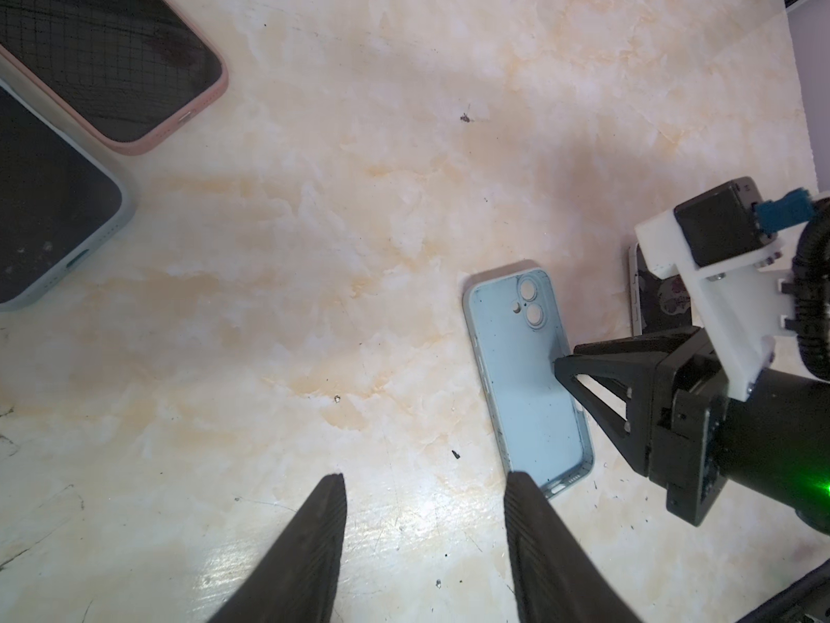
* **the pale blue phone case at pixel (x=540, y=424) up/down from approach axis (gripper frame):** Down 105 millimeters
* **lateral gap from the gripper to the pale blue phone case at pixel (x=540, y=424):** Right 87 millimeters
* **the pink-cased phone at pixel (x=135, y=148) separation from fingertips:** 203 millimeters
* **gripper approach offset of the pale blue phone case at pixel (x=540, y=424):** 127 millimeters
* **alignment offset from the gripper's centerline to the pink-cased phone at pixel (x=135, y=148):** Left 143 millimeters, up 72 millimeters
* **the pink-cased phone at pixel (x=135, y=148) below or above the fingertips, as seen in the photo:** Above
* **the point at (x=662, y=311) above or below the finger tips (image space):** Above
